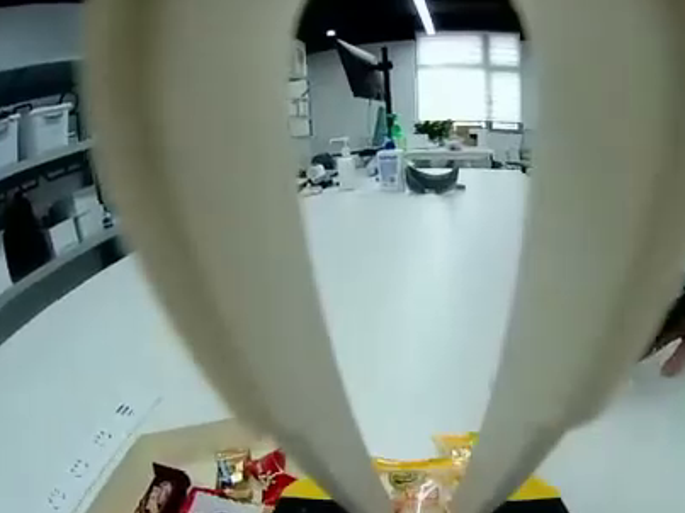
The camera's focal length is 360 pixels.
Q: From where this photo was taken, how far away is the point at (x=381, y=63), in m? Leave out the unit.
A: 1.89
Q: How far would I have to move to get from the point at (x=442, y=97) to the point at (x=454, y=26) in a straight line, in m? Leave out the unit.
A: 1.17
Q: Please compare the point at (x=454, y=26) and the point at (x=201, y=495) and say which is nearer to the camera.
A: point at (x=201, y=495)
Q: Can you measure the point at (x=201, y=495) to the point at (x=350, y=262), in m? Leave out the unit.
A: 0.44
